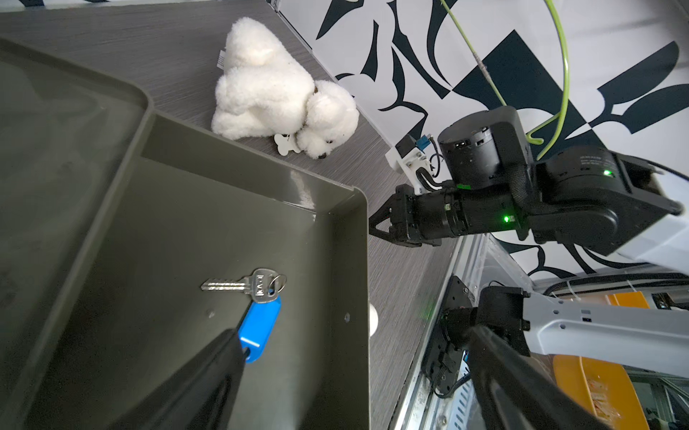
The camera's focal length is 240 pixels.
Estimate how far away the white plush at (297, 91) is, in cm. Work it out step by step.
Physical size ~ 20.1 cm
Edge pixels: (223, 74), (355, 105)
Size in pixels = sqrt((355 - 223)**2 + (105 - 74)**2) = 136 px
Depth = focal length * physical size / size in pixels = 240 * 20.1 / 136 = 35.5 cm
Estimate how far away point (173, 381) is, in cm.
6.7
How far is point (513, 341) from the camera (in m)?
0.340
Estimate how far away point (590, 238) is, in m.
0.194
